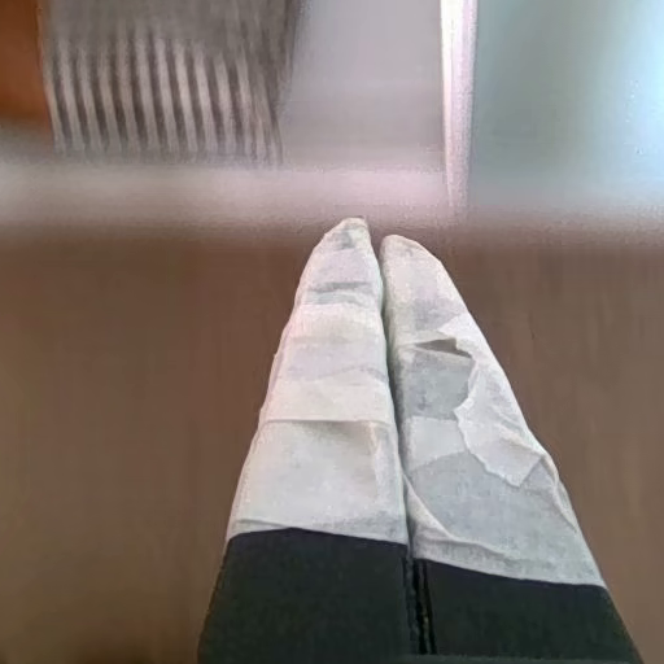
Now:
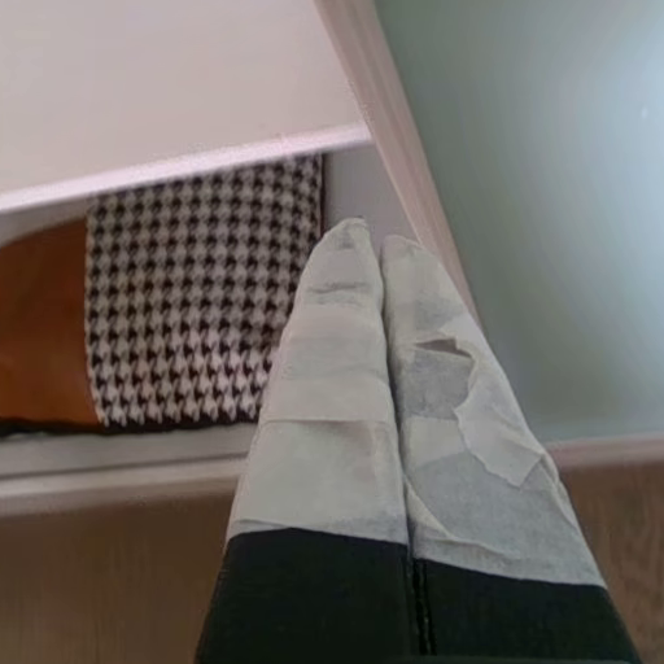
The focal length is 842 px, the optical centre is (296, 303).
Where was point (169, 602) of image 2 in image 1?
[106, 318]
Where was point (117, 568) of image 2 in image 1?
[56, 283]
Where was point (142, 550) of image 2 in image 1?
[82, 268]
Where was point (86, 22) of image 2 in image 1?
out of view
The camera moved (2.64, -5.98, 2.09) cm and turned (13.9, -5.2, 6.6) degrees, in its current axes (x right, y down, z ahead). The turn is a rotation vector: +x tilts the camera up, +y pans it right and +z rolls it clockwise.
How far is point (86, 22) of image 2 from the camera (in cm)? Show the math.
Match in image 1: out of view, so can't triangulate
Depth ~ 49.3 cm
